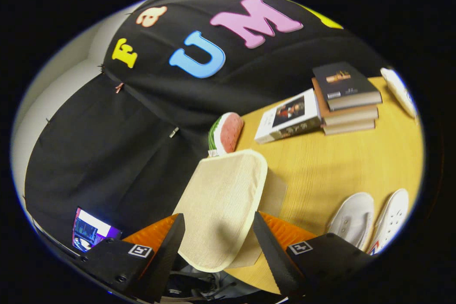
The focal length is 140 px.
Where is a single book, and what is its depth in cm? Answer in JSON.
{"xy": [288, 116], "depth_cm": 41.1}
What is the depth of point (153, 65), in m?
0.66
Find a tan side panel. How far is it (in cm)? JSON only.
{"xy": [274, 192], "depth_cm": 28.2}
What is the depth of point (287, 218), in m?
0.28
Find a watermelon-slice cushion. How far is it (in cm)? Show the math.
Pixel: (226, 132)
Opposite edges: (209, 130), (238, 140)
Apparent size = sqrt((238 - 209)**2 + (140 - 130)**2) = 31 px
Real size ~ 14.1 cm
Depth = focal length * real size / apparent size = 140 * 14.1 / 31 = 63.7 cm
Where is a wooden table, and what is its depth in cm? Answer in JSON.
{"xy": [329, 166], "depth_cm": 27.0}
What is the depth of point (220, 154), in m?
0.62
